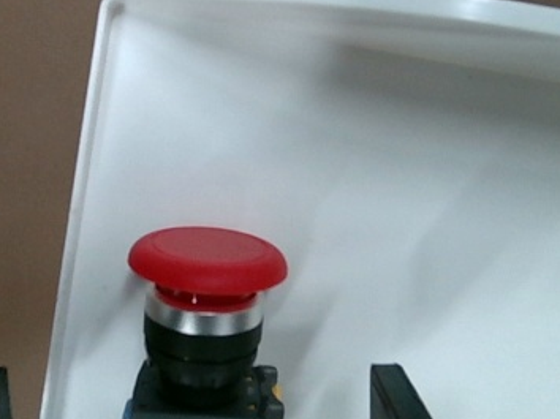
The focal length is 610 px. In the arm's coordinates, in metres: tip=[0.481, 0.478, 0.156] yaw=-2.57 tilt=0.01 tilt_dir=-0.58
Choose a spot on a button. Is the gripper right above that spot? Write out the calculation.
Button: at (200, 381)
Where the gripper would land: (191, 365)
Offset right in the picture ≈ 0.002 m
Offset up in the picture ≈ -0.004 m
Picture right, in the arm's axes = (cos(yaw), sin(yaw)) = (cos(-2.57), sin(-2.57)) = (-0.841, -0.541)
Picture up, in the arm's axes = (-sin(yaw), cos(yaw)) = (0.541, -0.841)
Move = offset right × picture right + offset up × picture up = 0.002 × (-0.841, -0.541) + (-0.004) × (0.541, -0.841) = (-0.004, 0.002) m
Target = tip + move = (0.481, 0.478) + (-0.004, 0.002) = (0.477, 0.480) m
Length of the move = √((-0.004)² + 0.002²) = 0.004 m
Lined up (within 0.02 m)? 0.004 < 0.02, so yes
